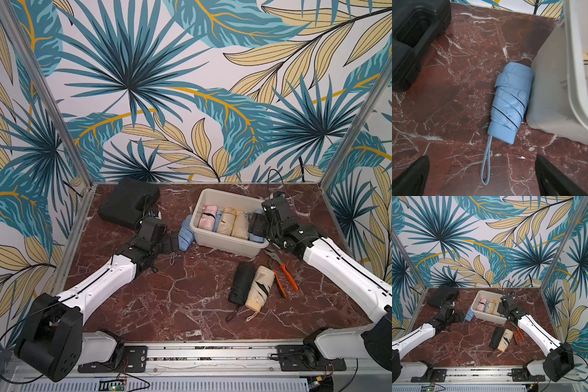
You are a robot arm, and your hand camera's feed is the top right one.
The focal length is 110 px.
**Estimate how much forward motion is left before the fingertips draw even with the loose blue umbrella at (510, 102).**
About 5.0 in

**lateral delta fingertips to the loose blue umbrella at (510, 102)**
Right by 2.3 in

